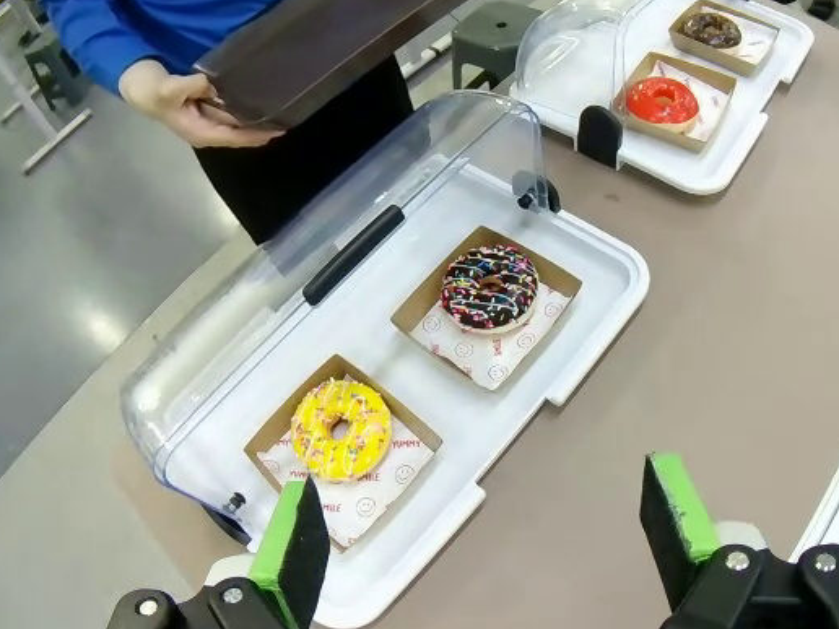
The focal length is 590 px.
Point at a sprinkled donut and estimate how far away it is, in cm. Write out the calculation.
Location: (490, 283)
Edge pixels: (444, 278), (535, 296)
Span in pixels = sqrt((535 - 444)^2 + (296 - 278)^2) = 93 px
Actual span ≈ 9.0 cm
Depth = focal length * actual span / span in pixels = 590 * 9.0 / 93 = 57.1 cm
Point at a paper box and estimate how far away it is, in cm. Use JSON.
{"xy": [755, 49], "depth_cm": 73.8}
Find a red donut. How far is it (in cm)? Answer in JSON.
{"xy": [660, 101], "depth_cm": 66.8}
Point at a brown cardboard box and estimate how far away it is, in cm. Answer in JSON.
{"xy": [704, 7], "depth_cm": 79.3}
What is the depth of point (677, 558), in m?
0.106
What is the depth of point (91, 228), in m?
2.119
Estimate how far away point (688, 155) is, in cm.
64.6
